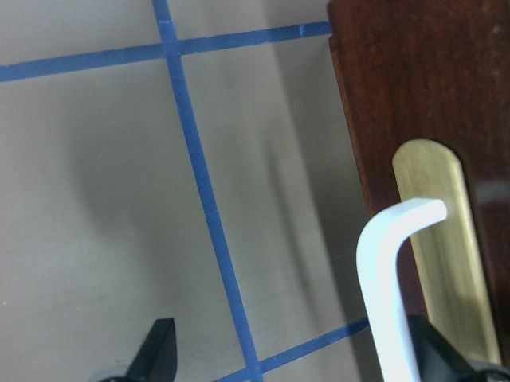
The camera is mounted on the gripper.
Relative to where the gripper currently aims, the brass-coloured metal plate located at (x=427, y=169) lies 2.3 inches right and 2.7 inches up.
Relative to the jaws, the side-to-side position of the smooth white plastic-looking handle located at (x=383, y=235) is 1.4 inches right.
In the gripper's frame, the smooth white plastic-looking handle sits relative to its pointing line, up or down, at 1.7 inches up.
